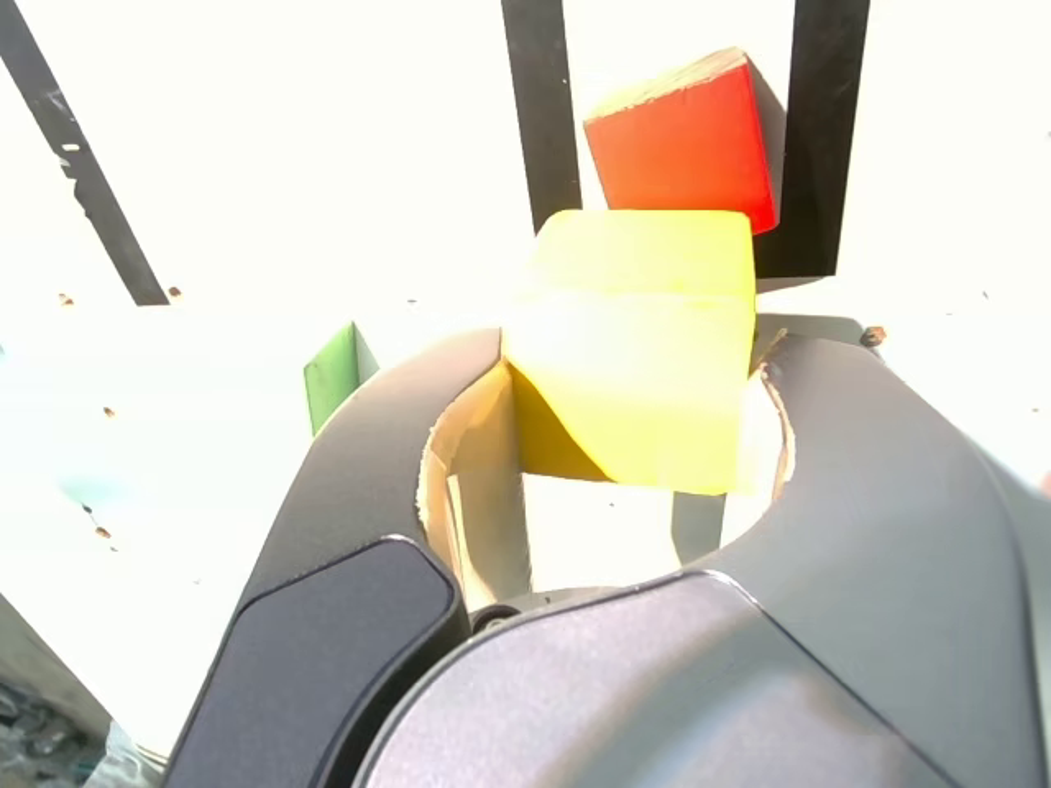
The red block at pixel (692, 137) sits 15.2 cm from the camera.
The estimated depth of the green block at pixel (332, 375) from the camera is 25.2 cm.
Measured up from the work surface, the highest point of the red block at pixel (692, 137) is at 4.3 cm.
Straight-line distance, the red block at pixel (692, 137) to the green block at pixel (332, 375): 16.2 cm.
